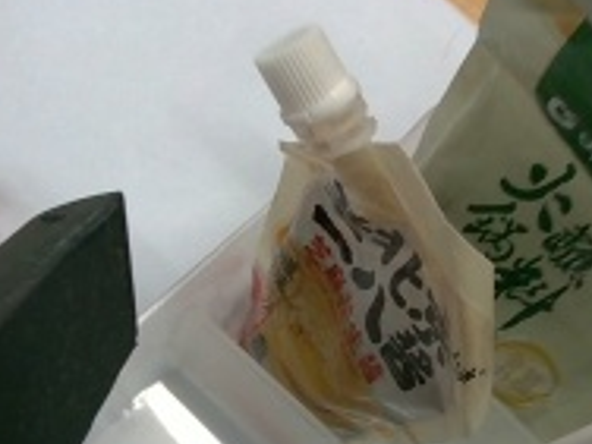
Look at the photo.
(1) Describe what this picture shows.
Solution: A pouch with a white screw cap stands in a translucent plastic container beside a beige packet with green writing, with a dark gripper finger at the left.
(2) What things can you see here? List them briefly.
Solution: A capped pouch, a green-and-beige packet, a clear plastic container, a dark gripper finger
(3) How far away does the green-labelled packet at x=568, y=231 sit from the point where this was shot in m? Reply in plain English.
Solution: The green-labelled packet at x=568, y=231 is at a depth of 0.219 m.
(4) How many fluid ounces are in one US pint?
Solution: 16 fluid ounces
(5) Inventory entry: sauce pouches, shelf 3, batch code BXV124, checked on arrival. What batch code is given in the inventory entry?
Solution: The batch code is BXV124.
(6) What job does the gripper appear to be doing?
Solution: It seems to be picking up or placing a packaged item in a plastic container.
